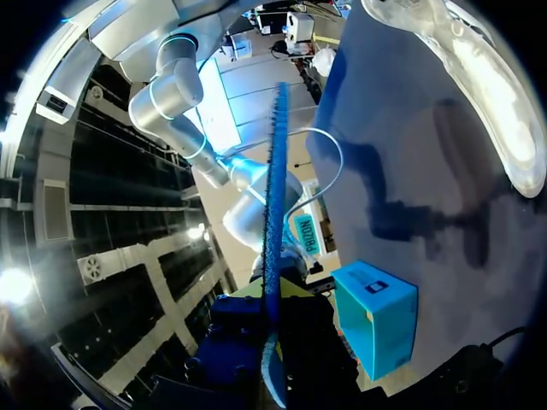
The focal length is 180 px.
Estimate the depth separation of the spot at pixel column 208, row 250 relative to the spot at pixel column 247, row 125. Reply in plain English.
The spot at pixel column 208, row 250 is more remote from the camera than the spot at pixel column 247, row 125 by 4.36 m.
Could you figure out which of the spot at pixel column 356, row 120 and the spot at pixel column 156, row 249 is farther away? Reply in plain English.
Comparing the spot at pixel column 356, row 120 with the spot at pixel column 156, row 249, the object at greater depth is the spot at pixel column 156, row 249.
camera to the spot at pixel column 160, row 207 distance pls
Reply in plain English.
The camera sees the spot at pixel column 160, row 207 at a depth of 4.83 m.
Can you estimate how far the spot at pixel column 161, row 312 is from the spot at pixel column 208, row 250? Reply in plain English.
The real-world distance between the spot at pixel column 208, row 250 and the spot at pixel column 161, row 312 is approximately 3.07 m.
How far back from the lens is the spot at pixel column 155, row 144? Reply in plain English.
Relative to the camera, the spot at pixel column 155, row 144 sits at a depth of 4.93 m.
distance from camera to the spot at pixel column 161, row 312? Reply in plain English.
Along the camera's viewing axis, the spot at pixel column 161, row 312 is 3.74 m out.
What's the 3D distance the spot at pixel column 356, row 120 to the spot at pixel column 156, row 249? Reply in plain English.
The distance from the spot at pixel column 356, row 120 to the spot at pixel column 156, row 249 is 5.47 m.
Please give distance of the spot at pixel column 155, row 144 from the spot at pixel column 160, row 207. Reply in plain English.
The vector from the spot at pixel column 155, row 144 to the spot at pixel column 160, row 207 has a length of 2.18 m.
